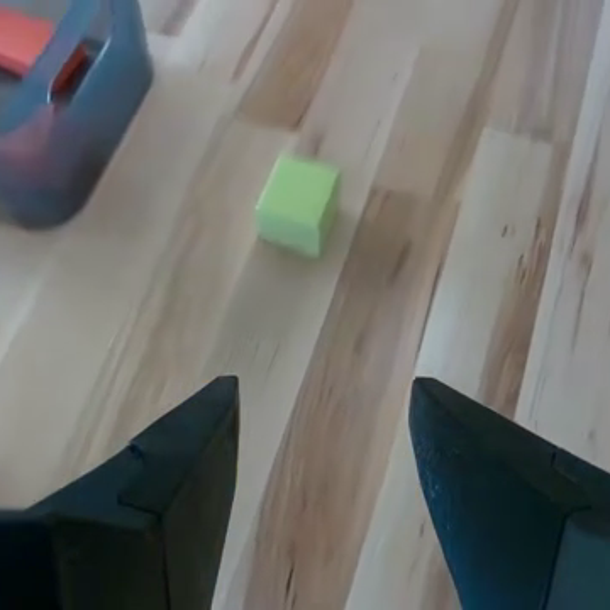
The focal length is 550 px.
the green cube at (297, 205) width across	3.2 cm.
range to the green cube at (297, 205)	23.4 cm.
